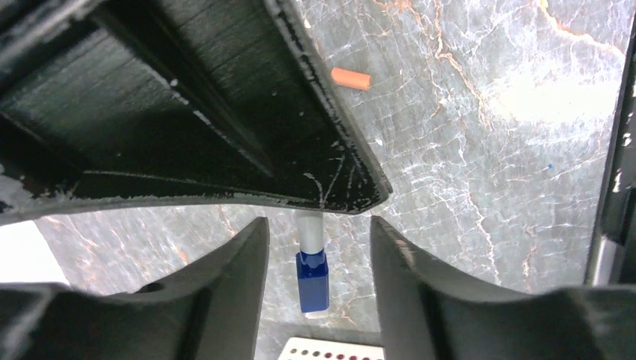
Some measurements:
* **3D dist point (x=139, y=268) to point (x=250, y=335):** 434 mm
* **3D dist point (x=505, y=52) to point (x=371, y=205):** 192 mm
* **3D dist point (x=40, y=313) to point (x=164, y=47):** 44 mm
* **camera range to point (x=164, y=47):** 57 mm
